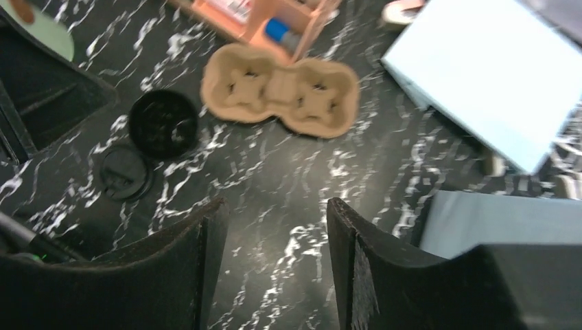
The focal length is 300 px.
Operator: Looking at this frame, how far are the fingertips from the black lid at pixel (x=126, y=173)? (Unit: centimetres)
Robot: About 37.6 centimetres from the black lid at pixel (x=126, y=173).
